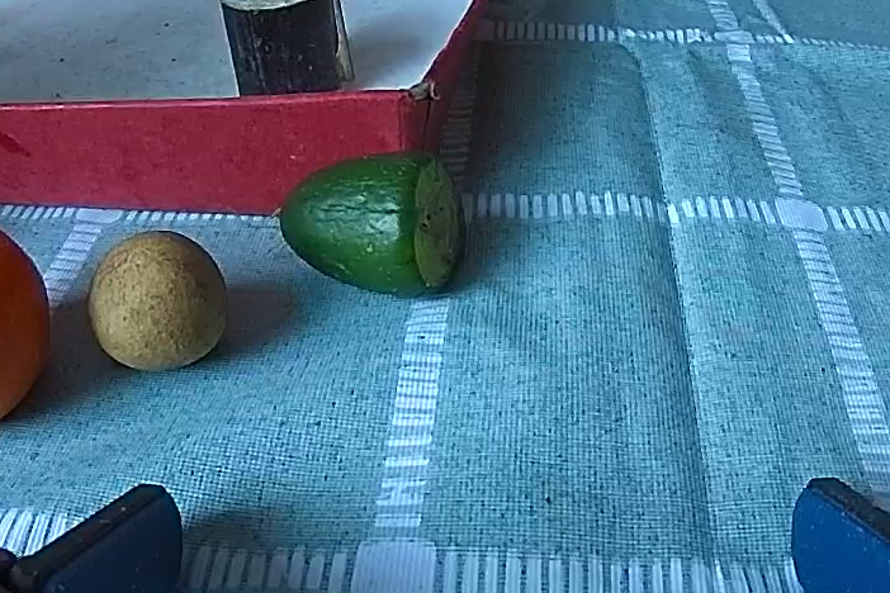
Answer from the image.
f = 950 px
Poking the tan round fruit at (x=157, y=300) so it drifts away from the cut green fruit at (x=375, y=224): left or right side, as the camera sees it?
right
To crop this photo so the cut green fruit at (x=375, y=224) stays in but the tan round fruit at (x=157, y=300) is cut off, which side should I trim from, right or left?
left
